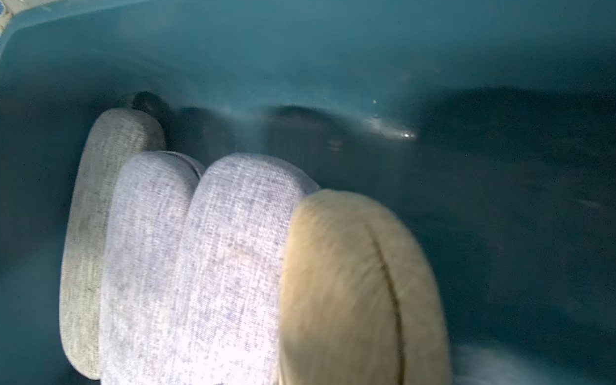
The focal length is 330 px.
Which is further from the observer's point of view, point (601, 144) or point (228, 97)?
point (228, 97)

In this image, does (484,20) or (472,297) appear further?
(472,297)

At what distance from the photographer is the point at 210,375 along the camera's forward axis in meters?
0.128

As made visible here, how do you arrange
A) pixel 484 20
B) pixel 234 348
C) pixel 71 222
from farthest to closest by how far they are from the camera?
pixel 71 222
pixel 234 348
pixel 484 20

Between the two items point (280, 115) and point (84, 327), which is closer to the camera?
point (280, 115)

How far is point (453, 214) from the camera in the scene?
12.0cm

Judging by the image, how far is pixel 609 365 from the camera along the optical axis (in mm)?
94

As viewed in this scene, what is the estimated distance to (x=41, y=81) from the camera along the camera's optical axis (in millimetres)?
187

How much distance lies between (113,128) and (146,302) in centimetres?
9.7

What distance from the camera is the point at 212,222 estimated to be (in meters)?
0.131

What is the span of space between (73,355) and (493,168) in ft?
0.835

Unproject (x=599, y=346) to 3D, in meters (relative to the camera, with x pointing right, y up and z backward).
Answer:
(0.088, -0.043, -0.096)

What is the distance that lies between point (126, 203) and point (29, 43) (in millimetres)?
90

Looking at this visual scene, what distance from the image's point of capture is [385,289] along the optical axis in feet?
0.236

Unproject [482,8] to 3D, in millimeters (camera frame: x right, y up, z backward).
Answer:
(35, 35, -67)

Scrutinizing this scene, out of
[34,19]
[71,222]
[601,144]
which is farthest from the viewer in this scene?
[71,222]

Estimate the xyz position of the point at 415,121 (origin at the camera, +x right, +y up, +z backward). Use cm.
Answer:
(4.1, 2.5, -12.5)

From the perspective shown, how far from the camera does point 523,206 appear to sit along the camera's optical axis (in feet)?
0.355

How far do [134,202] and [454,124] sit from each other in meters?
0.143

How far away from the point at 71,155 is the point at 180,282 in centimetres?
13.1

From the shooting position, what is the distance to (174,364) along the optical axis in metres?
0.138

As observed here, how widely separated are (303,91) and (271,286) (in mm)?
75

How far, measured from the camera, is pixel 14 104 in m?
0.190
